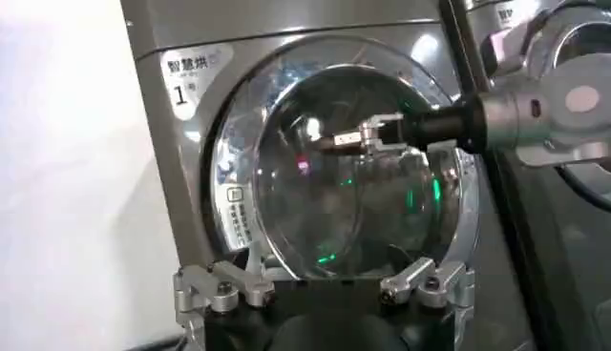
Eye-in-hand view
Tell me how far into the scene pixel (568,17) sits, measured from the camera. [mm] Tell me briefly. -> Around 823 mm.
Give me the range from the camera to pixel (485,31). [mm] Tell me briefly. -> Close to 752 mm.
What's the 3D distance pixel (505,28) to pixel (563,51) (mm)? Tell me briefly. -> Looks like 200 mm.
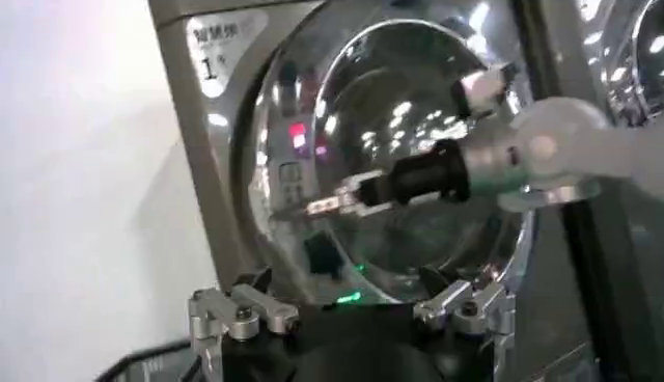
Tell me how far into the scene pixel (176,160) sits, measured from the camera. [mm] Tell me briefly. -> Around 941 mm.
